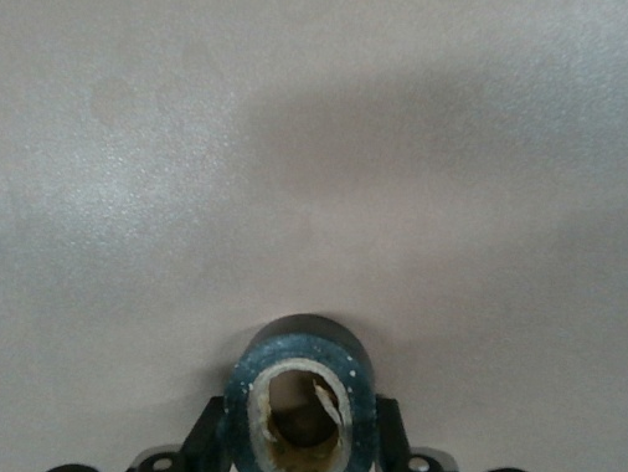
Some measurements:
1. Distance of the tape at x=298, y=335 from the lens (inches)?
around 5.2 in
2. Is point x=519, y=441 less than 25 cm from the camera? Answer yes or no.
yes
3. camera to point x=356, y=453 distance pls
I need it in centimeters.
around 13.7 cm
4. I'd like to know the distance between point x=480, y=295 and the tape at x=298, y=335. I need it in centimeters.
around 5.7 cm
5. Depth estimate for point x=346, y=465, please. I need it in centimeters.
around 13.7 cm
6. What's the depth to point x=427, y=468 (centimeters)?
around 11.0 cm
